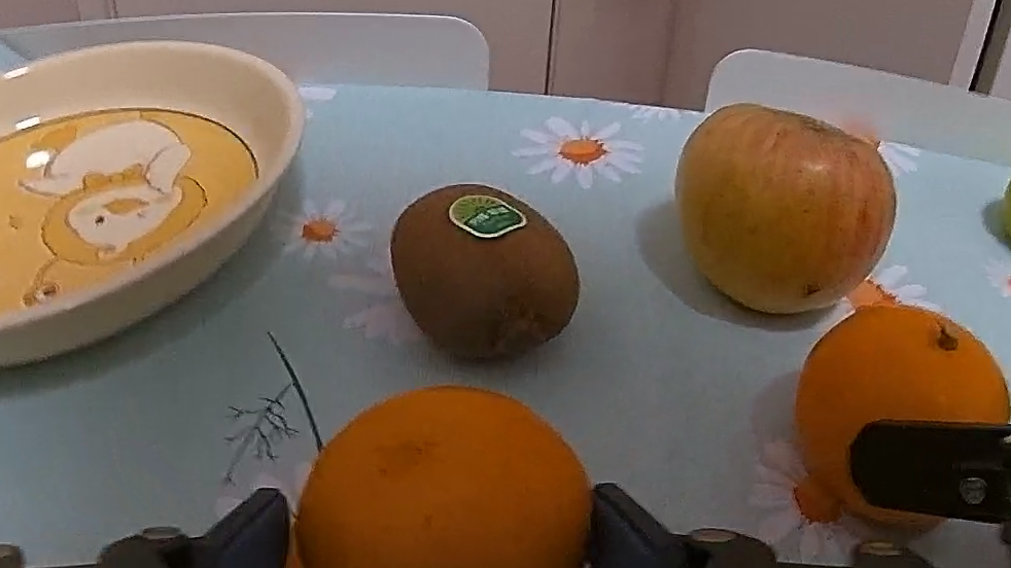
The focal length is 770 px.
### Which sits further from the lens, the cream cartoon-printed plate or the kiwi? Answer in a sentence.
Of the two, the kiwi and the cream cartoon-printed plate, the farther is the cream cartoon-printed plate.

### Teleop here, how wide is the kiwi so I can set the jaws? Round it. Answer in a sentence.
Measured across, the kiwi comes to 2 inches.

